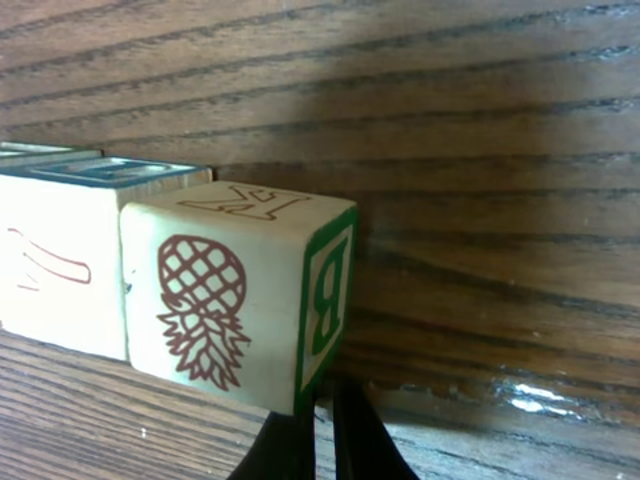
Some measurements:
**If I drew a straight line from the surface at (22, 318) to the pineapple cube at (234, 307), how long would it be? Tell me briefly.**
My estimate is 4 cm.

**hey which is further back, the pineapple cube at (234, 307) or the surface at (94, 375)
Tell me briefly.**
The surface at (94, 375) is further.

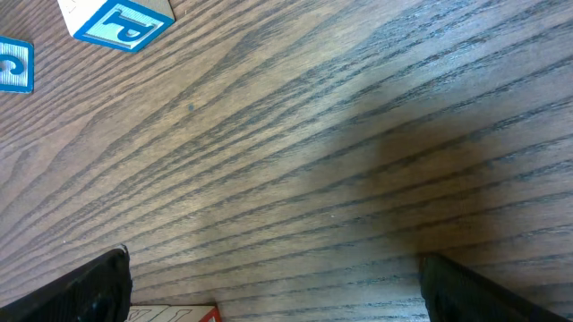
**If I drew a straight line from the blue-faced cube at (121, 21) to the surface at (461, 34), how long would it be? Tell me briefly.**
My estimate is 12 cm.

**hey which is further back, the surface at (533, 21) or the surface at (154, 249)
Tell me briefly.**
The surface at (154, 249) is further.

